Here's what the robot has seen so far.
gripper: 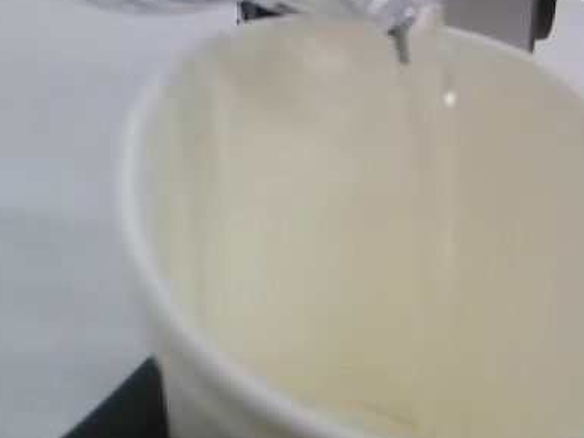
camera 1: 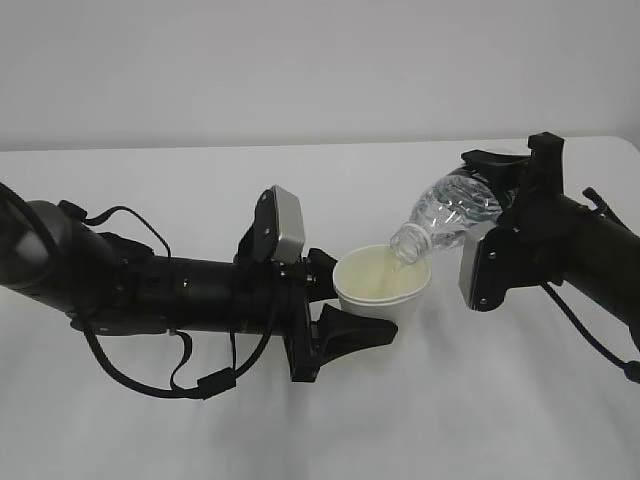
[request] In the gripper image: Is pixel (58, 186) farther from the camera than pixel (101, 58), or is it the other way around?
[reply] pixel (101, 58)
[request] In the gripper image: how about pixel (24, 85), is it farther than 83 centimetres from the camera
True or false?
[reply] false
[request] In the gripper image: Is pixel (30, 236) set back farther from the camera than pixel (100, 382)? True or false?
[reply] true
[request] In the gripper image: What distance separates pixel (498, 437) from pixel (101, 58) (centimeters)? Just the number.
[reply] 32.6
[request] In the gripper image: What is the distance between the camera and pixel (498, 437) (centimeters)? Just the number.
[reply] 11.4
